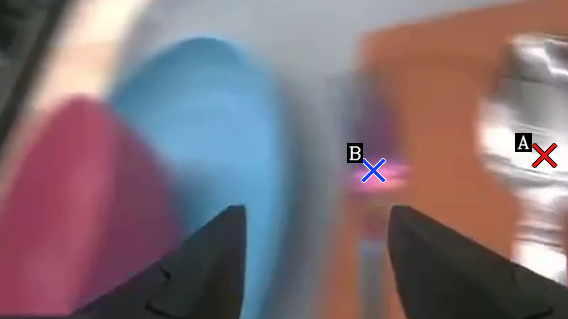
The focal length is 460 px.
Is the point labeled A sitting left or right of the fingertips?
right
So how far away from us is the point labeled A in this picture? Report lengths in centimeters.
15.3
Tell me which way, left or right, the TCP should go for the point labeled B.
right
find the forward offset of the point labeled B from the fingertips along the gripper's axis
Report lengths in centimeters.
8.7
